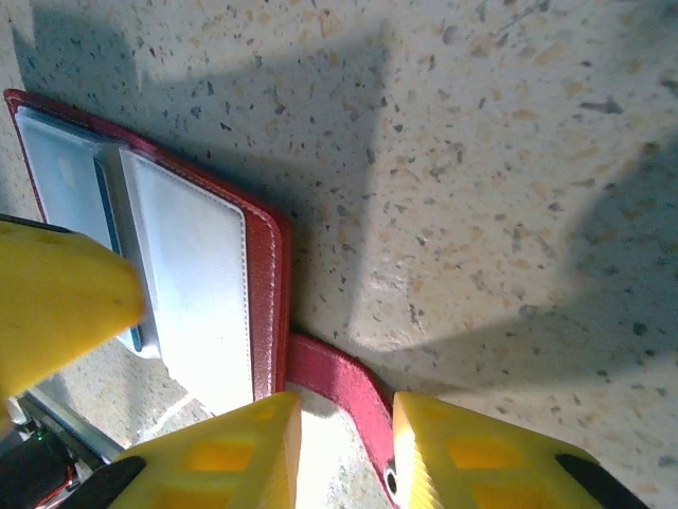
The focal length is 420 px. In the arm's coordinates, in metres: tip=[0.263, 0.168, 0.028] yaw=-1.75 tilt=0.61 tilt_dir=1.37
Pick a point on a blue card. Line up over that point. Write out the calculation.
Blue card: pixel (61, 175)
Where the gripper would land: (392, 362)
Gap right in the picture ≈ -0.133 m
Gap up in the picture ≈ 0.035 m
Picture right, in the arm's axes = (cos(yaw), sin(yaw)) = (cos(-1.75), sin(-1.75)) = (-0.178, -0.984)
Picture up, in the arm's axes = (-sin(yaw), cos(yaw)) = (0.984, -0.178)
Move = gap right × picture right + gap up × picture up = -0.133 × (-0.178, -0.984) + 0.035 × (0.984, -0.178) = (0.058, 0.125) m
New position = tip + move = (0.263, 0.168) + (0.058, 0.125) = (0.321, 0.293) m
Length of the move = √(0.058² + 0.125²) = 0.138 m
Lined up already (within 0.02 m)? 0.138 ≥ 0.02, so no
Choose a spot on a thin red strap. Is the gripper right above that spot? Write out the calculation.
Thin red strap: pixel (341, 384)
Where the gripper would land: (392, 362)
Gap right in the picture ≈ -0.016 m
Gap up in the picture ≈ -0.014 m
Picture right, in the arm's axes = (cos(yaw), sin(yaw)) = (cos(-1.75), sin(-1.75)) = (-0.178, -0.984)
Picture up, in the arm's axes = (-sin(yaw), cos(yaw)) = (0.984, -0.178)
Move = gap right × picture right + gap up × picture up = -0.016 × (-0.178, -0.984) + (-0.014) × (0.984, -0.178) = (-0.011, 0.018) m
New position = tip + move = (0.263, 0.168) + (-0.011, 0.018) = (0.252, 0.186) m
Length of the move = √((-0.011)² + 0.018²) = 0.021 m
Lined up (within 0.02 m)? 0.021 ≥ 0.02, so no
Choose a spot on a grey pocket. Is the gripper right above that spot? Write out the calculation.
Grey pocket: pixel (201, 297)
Where the gripper would land: (392, 362)
Gap right in the picture ≈ -0.063 m
Gap up in the picture ≈ 0.004 m
Picture right, in the arm's axes = (cos(yaw), sin(yaw)) = (cos(-1.75), sin(-1.75)) = (-0.178, -0.984)
Picture up, in the arm's axes = (-sin(yaw), cos(yaw)) = (0.984, -0.178)
Move = gap right × picture right + gap up × picture up = -0.063 × (-0.178, -0.984) + 0.004 × (0.984, -0.178) = (0.015, 0.061) m
New position = tip + move = (0.263, 0.168) + (0.015, 0.061) = (0.278, 0.229) m
Length of the move = √(0.015² + 0.061²) = 0.063 m
Lined up (within 0.02 m)? 0.063 ≥ 0.02, so no
